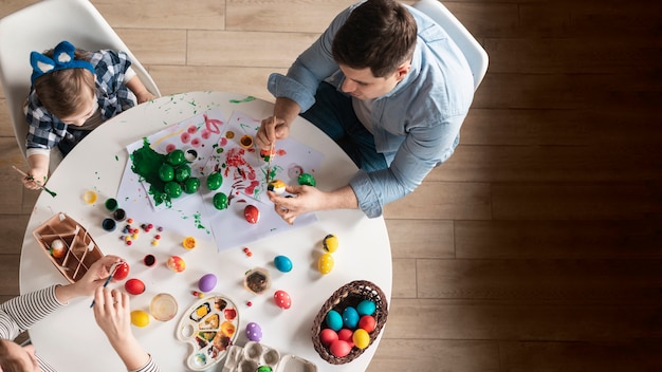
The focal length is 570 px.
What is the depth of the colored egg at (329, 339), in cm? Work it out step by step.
Edge pixels: (321, 343), (335, 331)
True span ≈ 4.0 cm
Span in the image = sqrt((335 - 321)^2 + (343 - 331)^2) = 18 px
Distance from the camera = focal length * true span / span in the image = 570 * 4.0 / 18 = 126.7 cm
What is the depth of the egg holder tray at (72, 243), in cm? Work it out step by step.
Edge pixels: (45, 221), (85, 274)
True span ≈ 14.6 cm
Span in the image = sqrt((85 - 45)^2 + (274 - 221)^2) = 66 px
Distance from the camera = focal length * true span / span in the image = 570 * 14.6 / 66 = 126.1 cm
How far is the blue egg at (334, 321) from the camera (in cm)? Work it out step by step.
Edge pixels: (334, 310), (334, 330)
True span ≈ 4.6 cm
Span in the image = 330 - 310 = 20 px
Distance from the camera = focal length * true span / span in the image = 570 * 4.6 / 20 = 131.1 cm
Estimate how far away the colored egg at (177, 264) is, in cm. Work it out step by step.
Edge pixels: (166, 264), (186, 264)
True span ≈ 4.4 cm
Span in the image = 186 - 166 = 20 px
Distance from the camera = focal length * true span / span in the image = 570 * 4.4 / 20 = 125.4 cm
